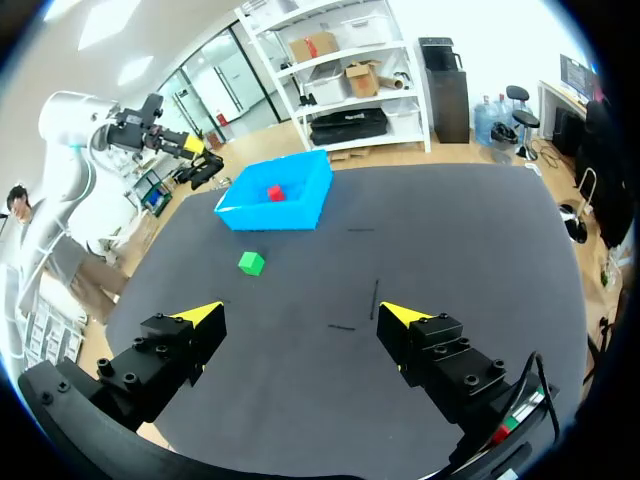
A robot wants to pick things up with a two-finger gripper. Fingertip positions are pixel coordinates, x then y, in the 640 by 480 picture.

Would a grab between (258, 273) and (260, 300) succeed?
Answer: No

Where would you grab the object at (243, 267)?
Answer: [[242, 281], [261, 250]]

